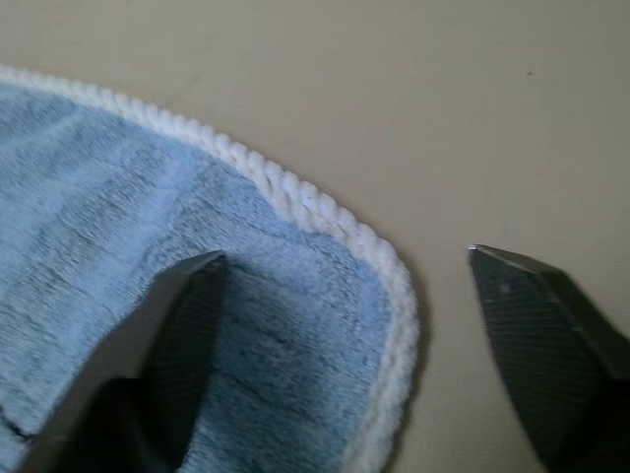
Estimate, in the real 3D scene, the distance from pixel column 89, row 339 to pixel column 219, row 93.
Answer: 9 cm.
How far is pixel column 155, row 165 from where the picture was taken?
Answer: 12 cm.
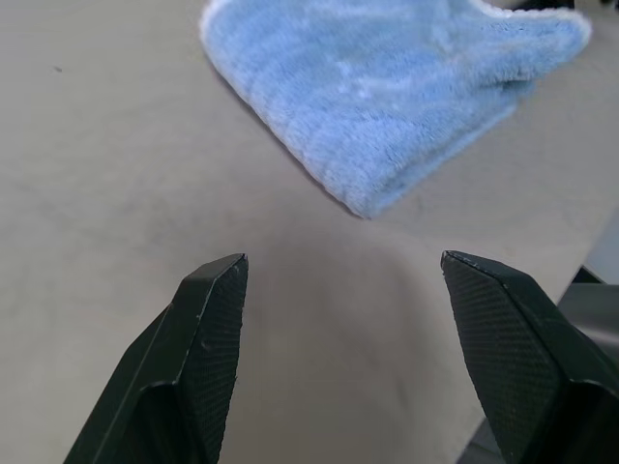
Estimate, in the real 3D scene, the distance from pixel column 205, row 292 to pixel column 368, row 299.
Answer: 8 cm.
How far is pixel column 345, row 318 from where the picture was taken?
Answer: 13 cm.
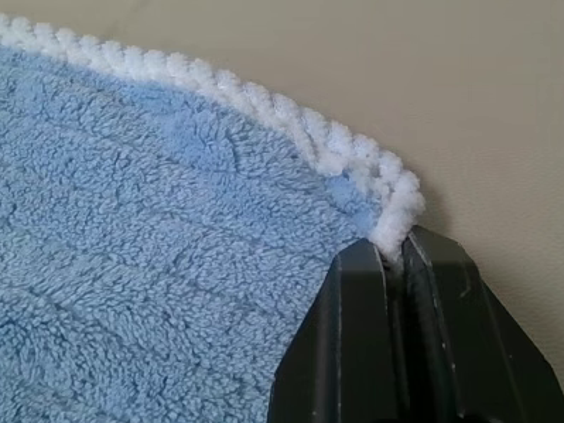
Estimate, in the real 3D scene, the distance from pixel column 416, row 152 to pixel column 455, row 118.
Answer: 1 cm.
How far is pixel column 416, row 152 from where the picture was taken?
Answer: 11 cm.
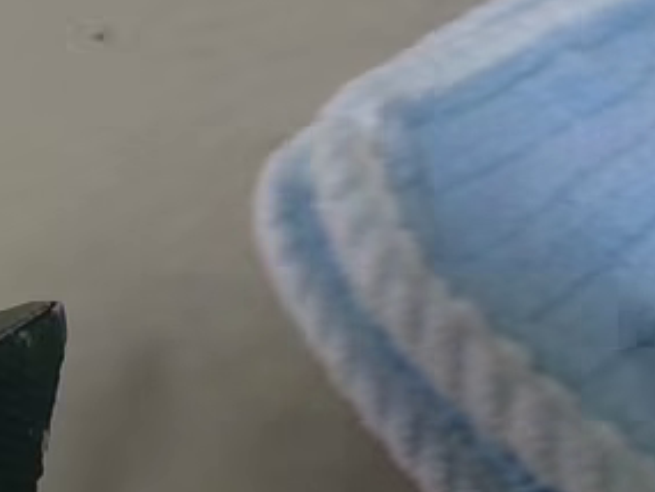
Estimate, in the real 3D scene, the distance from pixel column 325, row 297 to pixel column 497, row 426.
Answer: 3 cm.
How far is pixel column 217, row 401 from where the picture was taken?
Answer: 12 cm.
